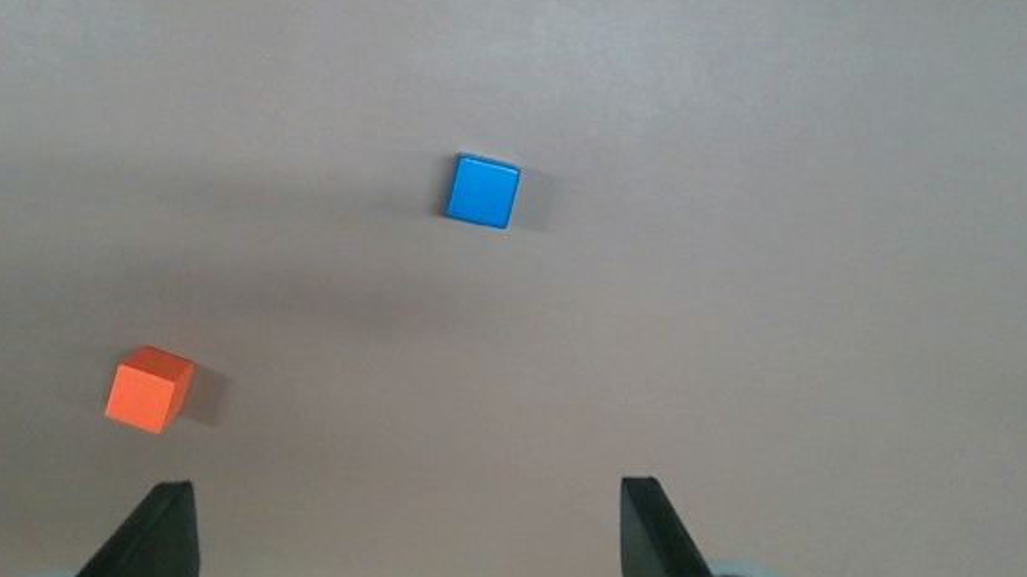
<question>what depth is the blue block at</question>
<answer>57.5 centimeters</answer>
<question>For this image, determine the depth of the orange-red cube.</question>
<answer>60.4 centimeters</answer>
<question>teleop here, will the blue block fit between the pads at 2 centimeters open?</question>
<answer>no</answer>
